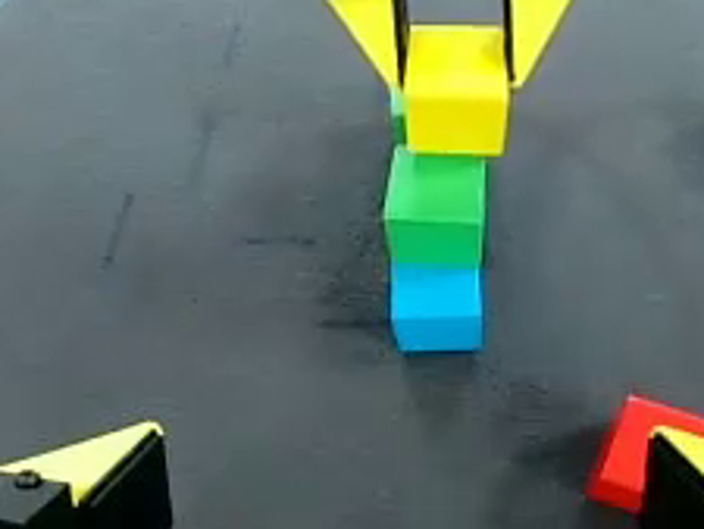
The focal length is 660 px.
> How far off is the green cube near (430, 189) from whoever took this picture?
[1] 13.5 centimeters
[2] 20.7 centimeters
2
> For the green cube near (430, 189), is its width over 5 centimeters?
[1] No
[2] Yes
1
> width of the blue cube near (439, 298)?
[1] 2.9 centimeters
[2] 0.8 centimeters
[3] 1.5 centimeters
1
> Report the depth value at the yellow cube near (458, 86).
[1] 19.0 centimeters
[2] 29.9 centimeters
1
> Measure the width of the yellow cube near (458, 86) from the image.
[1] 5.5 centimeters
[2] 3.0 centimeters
2
